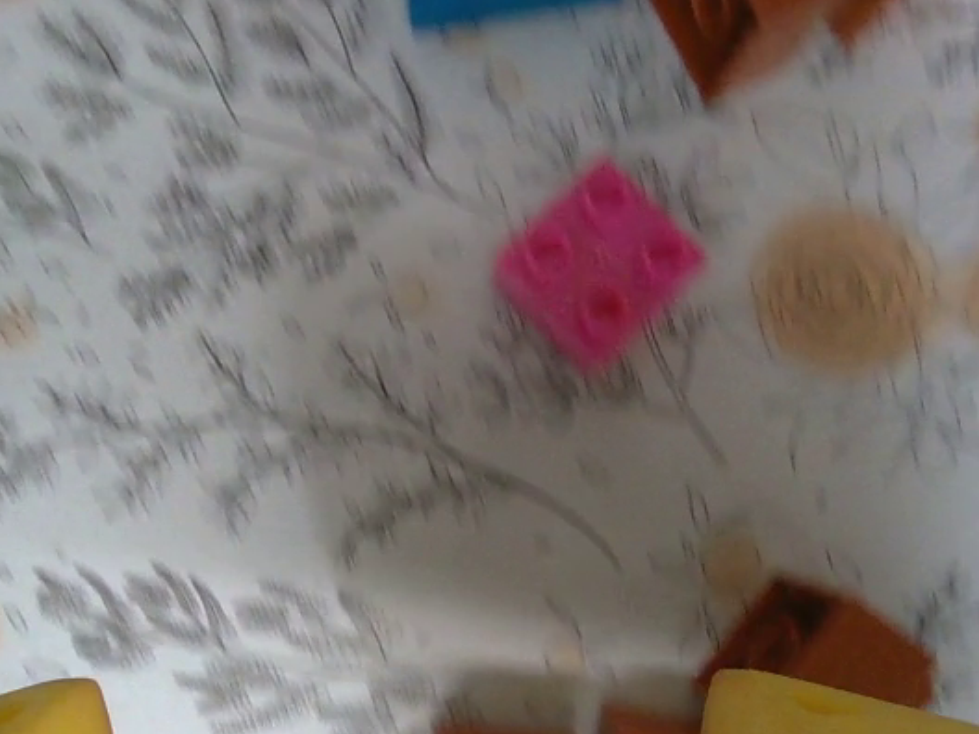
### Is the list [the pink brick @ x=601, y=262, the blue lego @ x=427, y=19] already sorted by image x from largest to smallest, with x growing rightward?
yes

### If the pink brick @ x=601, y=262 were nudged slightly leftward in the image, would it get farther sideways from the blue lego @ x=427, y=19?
no

